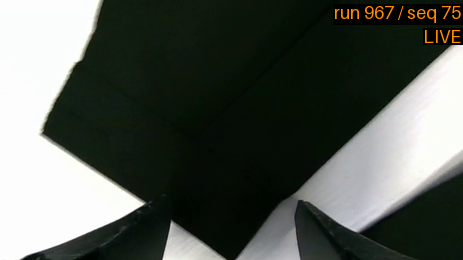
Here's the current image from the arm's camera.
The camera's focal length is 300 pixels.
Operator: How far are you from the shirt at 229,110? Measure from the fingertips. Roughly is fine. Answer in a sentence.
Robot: The gap is 2 inches.
